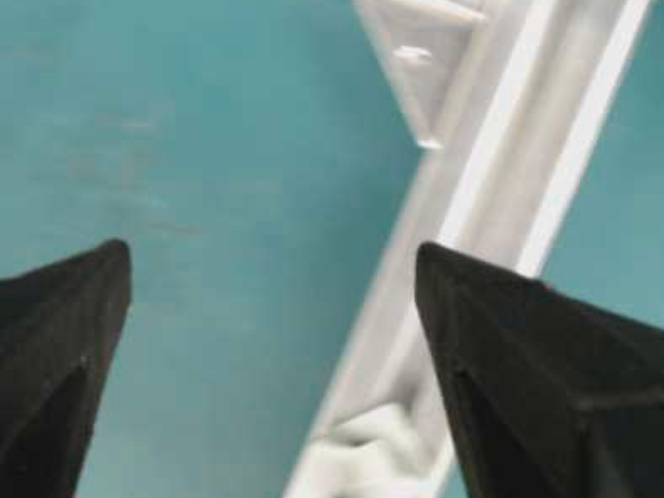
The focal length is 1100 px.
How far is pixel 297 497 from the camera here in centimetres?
25.9

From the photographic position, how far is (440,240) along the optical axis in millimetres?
246

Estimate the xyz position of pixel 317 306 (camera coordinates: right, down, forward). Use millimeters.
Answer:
(-4, 14, 276)

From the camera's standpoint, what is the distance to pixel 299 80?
27.8cm

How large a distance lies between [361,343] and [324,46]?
7.5 cm

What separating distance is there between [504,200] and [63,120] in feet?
0.402

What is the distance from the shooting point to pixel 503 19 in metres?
0.241

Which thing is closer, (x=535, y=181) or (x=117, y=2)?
(x=535, y=181)

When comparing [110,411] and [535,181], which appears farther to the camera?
[110,411]

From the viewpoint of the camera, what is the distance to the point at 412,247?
24.9cm

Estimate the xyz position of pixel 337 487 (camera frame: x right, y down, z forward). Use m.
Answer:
(0.001, 0.053, 0.247)

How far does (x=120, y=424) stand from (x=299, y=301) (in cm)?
5.9

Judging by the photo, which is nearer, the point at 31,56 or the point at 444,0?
the point at 444,0

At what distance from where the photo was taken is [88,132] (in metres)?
0.290

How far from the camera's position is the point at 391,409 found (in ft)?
0.795

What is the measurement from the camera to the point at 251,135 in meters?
0.280

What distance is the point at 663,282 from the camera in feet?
0.850

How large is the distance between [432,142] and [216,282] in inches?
2.79

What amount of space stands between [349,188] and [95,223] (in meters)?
0.070

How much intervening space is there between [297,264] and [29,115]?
0.280 feet

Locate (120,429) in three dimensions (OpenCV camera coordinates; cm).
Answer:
(-5.6, 4.8, 28.7)
